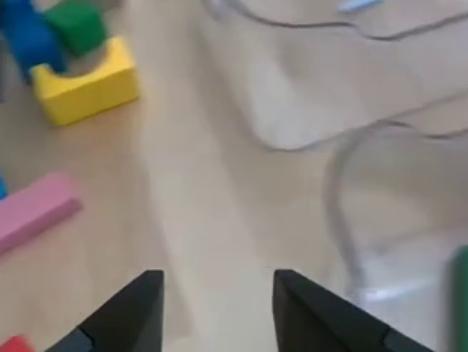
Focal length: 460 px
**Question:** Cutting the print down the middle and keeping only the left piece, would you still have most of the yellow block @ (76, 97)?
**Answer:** yes

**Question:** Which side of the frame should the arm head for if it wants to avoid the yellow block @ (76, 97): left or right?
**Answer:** right

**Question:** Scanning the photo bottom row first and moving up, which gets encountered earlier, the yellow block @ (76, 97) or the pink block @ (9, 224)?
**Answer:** the pink block

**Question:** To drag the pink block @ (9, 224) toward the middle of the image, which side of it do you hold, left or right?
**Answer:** right

